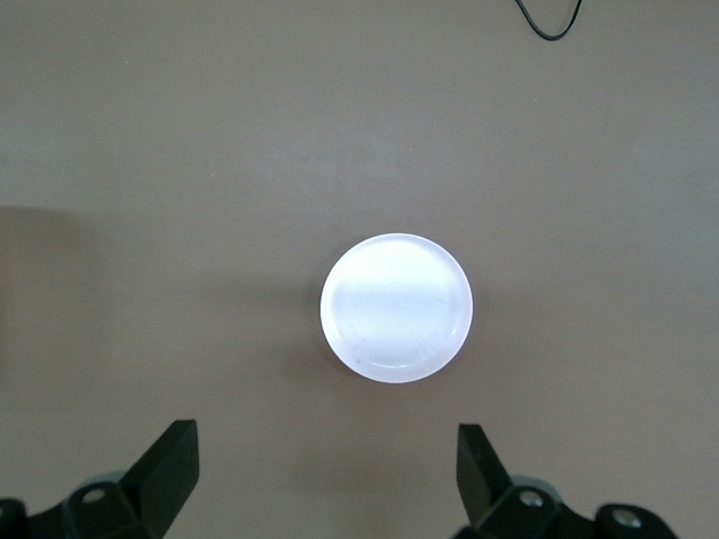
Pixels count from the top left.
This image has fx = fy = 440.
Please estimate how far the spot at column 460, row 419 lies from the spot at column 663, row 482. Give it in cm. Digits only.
29.1
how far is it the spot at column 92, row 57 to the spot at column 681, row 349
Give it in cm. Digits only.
81.4
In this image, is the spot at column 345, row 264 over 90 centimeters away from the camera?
No.
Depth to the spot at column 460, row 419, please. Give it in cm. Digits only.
57.2
